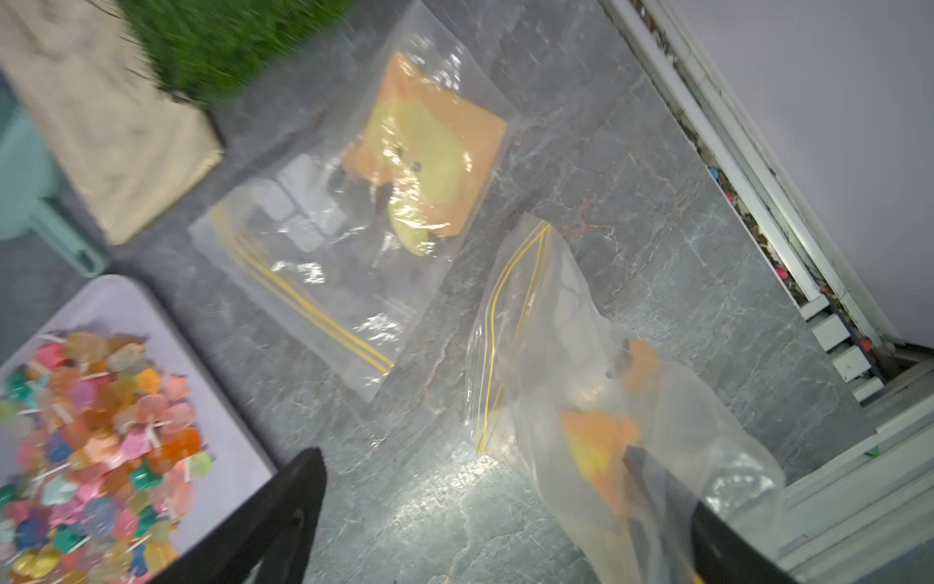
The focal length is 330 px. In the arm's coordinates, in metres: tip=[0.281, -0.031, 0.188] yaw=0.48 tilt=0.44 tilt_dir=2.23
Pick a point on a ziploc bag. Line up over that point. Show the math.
Ziploc bag: at (335, 236)
Going straight down, the gripper lands at: (488, 343)
Offset right in the image: about -0.129 m
Offset up in the image: about 0.083 m
Image right, in the arm's axes = (cos(yaw), sin(yaw)) = (cos(0.48), sin(0.48)) = (0.887, 0.462)
Image up, in the arm's axes = (-sin(yaw), cos(yaw)) = (-0.462, 0.887)
Move = offset right * image right + offset up * image up = -0.129 * (0.887, 0.462) + 0.083 * (-0.462, 0.887) = (-0.153, 0.014) m
Target = tip + move = (0.281, -0.031) + (-0.153, 0.014) = (0.128, -0.017) m
Distance to move = sqrt((-0.153)^2 + 0.014^2) = 0.154 m
Lined up before the move (within 0.02 m)? 0.154 >= 0.02, so no
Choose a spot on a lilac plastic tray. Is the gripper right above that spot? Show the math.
Lilac plastic tray: at (115, 307)
Going straight down, the gripper lands at: (488, 343)
Offset right in the image: about -0.334 m
Offset up in the image: about 0.025 m
Image right, in the arm's axes = (cos(yaw), sin(yaw)) = (cos(0.48), sin(0.48)) = (0.887, 0.462)
Image up, in the arm's axes = (-sin(yaw), cos(yaw)) = (-0.462, 0.887)
Move = offset right * image right + offset up * image up = -0.334 * (0.887, 0.462) + 0.025 * (-0.462, 0.887) = (-0.308, -0.132) m
Target = tip + move = (0.281, -0.031) + (-0.308, -0.132) = (-0.027, -0.163) m
Distance to move = sqrt((-0.308)^2 + (-0.132)^2) = 0.335 m
Lined up (within 0.02 m)? 0.335 >= 0.02, so no
